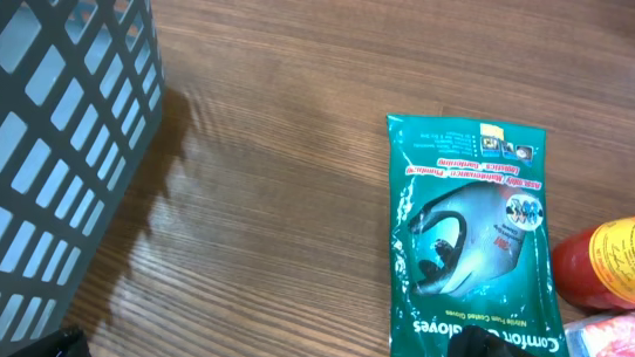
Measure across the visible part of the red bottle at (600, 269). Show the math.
Real size: about 6.1 cm
Edges: (600, 226), (600, 308)
Size in the image = 308 - 226 = 82 px
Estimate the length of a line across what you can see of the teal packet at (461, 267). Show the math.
Real size: about 12.4 cm
Edges: (392, 268), (550, 266)
Size in the image = sqrt((550 - 392)^2 + (268 - 266)^2) = 158 px
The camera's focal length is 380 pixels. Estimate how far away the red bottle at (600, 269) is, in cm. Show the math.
Distance = focal length * real size / size in the image = 380 * 6.1 / 82 = 28.3 cm
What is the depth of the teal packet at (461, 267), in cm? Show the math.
Distance = focal length * real size / size in the image = 380 * 12.4 / 158 = 29.8 cm
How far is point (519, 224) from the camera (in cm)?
30.5
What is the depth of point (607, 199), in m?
0.332
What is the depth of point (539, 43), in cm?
38.9
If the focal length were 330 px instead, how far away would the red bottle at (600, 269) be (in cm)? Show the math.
Distance = focal length * real size / size in the image = 330 * 6.1 / 82 = 24.5 cm
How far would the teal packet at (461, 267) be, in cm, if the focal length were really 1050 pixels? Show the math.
Distance = focal length * real size / size in the image = 1050 * 12.4 / 158 = 82.4 cm
